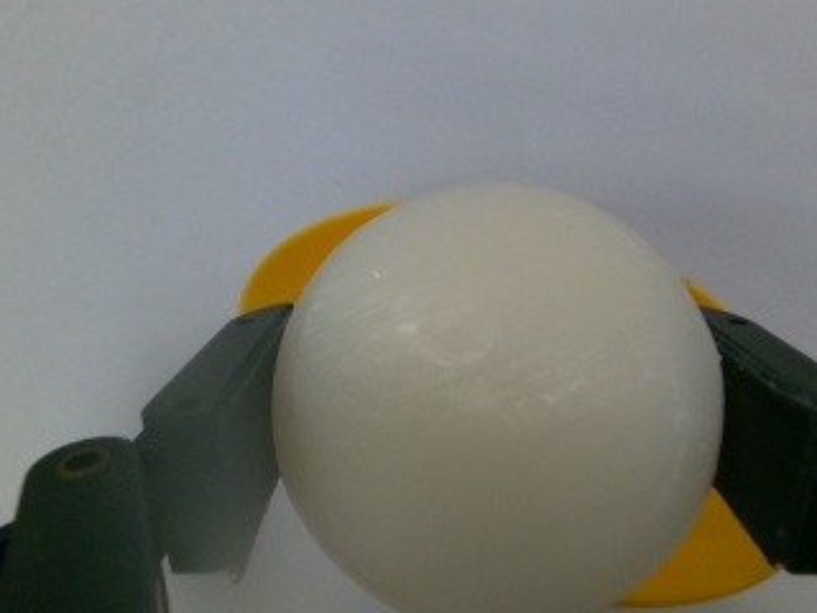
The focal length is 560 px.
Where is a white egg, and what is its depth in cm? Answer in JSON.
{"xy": [499, 376], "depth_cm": 6.6}
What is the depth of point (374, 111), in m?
0.21
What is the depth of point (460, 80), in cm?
21.0
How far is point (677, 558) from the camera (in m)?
0.11
